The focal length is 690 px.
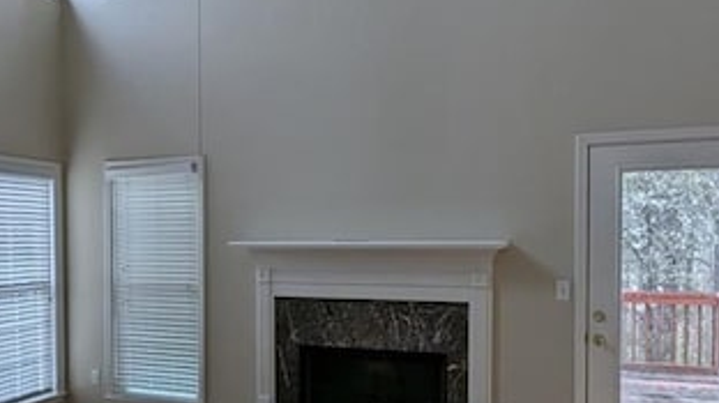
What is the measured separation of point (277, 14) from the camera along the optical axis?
15.9 feet

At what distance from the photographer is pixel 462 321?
4241 millimetres

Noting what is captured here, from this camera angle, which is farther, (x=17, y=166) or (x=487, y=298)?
(x=17, y=166)

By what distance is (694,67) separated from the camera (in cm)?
389

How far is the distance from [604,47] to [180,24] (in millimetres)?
2939

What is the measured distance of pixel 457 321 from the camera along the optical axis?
13.9 feet

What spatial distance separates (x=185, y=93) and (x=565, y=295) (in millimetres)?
3012

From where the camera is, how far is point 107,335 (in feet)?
17.2

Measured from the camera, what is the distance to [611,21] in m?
4.07

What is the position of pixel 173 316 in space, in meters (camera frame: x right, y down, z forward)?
(-1.38, 0.87, 5.07)

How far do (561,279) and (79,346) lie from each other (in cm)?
371

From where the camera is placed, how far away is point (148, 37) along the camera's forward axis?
521cm

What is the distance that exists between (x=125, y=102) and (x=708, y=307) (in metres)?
4.20

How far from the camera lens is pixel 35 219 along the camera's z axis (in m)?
5.21

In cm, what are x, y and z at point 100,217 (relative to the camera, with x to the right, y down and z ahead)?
(-201, 13, 532)

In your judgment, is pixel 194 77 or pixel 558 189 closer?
pixel 558 189

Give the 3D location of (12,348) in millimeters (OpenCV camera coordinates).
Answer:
(-2542, 1085, 4943)

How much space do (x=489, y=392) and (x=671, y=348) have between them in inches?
42.0

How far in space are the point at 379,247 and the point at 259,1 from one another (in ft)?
6.43

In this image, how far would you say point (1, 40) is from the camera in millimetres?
4957

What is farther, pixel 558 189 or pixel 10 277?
pixel 10 277
